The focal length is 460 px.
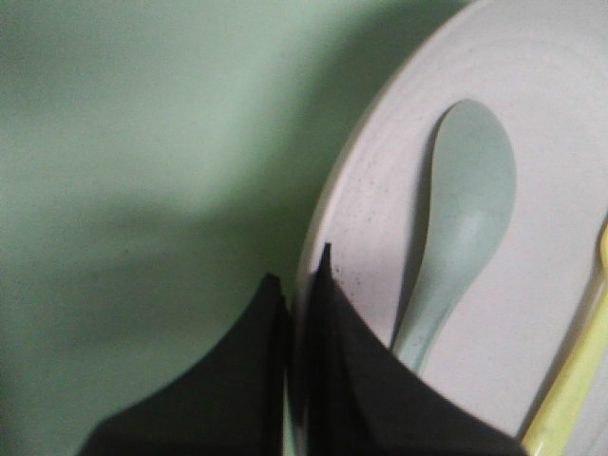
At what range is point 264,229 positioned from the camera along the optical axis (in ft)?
0.511

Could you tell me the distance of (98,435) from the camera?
55 millimetres

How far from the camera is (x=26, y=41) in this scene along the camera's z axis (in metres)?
0.120

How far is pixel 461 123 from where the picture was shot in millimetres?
168

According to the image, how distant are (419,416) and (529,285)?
0.526 feet

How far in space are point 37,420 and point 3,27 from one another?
0.099 m

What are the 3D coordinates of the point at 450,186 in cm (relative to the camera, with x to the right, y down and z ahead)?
(5.4, -0.7, 17.1)

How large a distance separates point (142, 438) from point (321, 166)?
124mm

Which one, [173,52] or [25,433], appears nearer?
[25,433]

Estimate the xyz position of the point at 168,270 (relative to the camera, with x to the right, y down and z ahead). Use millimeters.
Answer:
(-40, 19, 138)

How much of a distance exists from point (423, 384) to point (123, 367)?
0.091 meters

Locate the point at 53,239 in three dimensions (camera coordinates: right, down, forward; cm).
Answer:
(-6.5, 0.9, 12.2)

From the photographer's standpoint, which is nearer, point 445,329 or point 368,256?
point 368,256

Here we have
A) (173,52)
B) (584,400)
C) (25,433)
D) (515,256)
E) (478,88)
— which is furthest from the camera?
(584,400)

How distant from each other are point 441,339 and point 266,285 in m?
0.096

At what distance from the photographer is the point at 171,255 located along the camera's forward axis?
0.139 metres

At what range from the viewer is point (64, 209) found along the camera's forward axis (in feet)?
0.406

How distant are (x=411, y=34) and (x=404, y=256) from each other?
0.094 metres

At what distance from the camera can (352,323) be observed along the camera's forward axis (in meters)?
0.095

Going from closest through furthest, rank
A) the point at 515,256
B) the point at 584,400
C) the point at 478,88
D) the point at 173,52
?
the point at 173,52 < the point at 478,88 < the point at 515,256 < the point at 584,400

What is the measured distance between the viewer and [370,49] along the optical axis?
18.2cm

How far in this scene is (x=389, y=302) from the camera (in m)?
0.167
